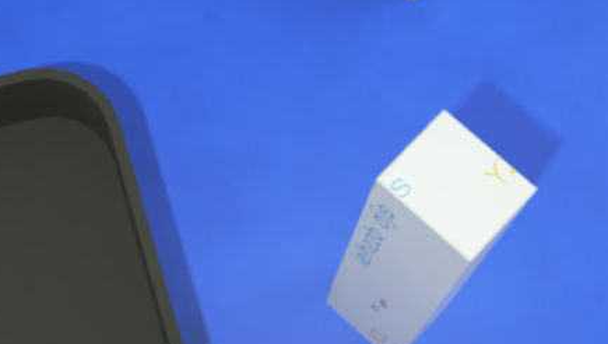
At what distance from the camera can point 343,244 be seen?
1.995 ft

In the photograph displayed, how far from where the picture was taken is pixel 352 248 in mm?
512

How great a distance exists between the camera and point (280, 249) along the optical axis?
60.4 centimetres

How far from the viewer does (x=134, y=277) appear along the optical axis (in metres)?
0.590

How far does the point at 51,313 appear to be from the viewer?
58.0cm

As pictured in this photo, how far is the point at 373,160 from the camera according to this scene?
0.624 metres
